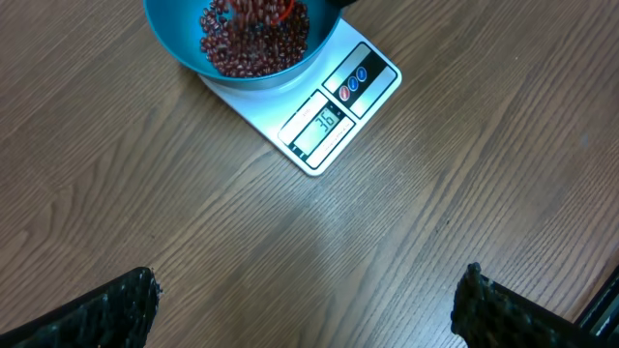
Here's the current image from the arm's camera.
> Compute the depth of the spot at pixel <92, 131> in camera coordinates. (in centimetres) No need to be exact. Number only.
34
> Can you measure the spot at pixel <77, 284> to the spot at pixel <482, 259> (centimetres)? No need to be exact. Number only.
42
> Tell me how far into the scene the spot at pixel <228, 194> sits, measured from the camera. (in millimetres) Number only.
335
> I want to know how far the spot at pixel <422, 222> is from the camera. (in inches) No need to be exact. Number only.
13
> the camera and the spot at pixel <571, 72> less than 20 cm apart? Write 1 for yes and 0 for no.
0
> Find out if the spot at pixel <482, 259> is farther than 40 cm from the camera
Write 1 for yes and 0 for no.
0
